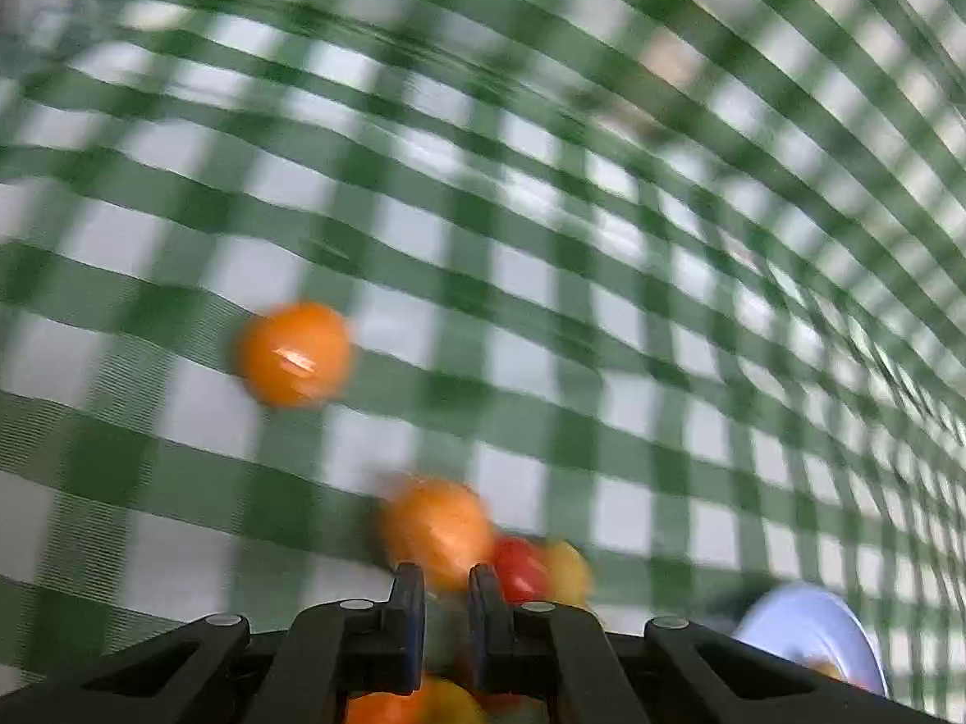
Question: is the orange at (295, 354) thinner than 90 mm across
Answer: Yep.

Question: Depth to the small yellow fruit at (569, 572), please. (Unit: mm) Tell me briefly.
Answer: The small yellow fruit at (569, 572) is at a depth of 226 mm.

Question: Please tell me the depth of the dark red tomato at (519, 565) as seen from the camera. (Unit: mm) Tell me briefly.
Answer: In camera coordinates, the dark red tomato at (519, 565) has a depth of 209 mm.

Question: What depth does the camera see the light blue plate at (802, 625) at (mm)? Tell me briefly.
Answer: The light blue plate at (802, 625) lies at roughly 280 mm from the camera.

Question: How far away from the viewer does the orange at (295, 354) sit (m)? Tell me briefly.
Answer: The camera is separated from the orange at (295, 354) by 0.192 m.

